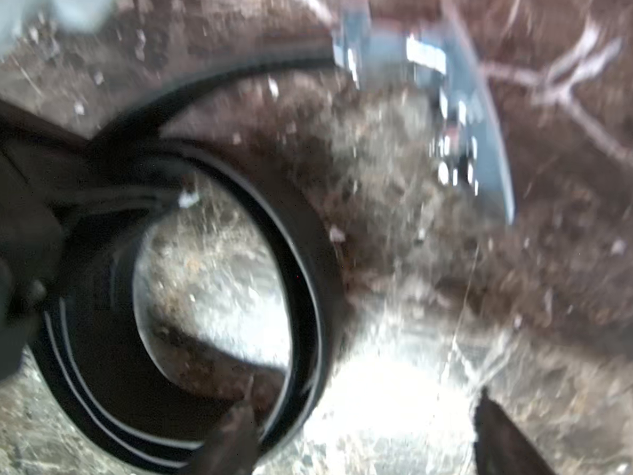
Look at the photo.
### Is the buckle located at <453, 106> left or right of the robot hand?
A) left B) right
B

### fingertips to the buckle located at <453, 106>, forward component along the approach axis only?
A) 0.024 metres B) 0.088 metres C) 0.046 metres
B

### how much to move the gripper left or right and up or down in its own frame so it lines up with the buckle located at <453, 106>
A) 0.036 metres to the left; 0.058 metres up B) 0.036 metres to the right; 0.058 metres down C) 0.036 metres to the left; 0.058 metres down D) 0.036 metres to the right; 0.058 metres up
D

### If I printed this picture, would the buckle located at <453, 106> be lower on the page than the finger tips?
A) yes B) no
B

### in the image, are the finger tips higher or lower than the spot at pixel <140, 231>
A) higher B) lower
B

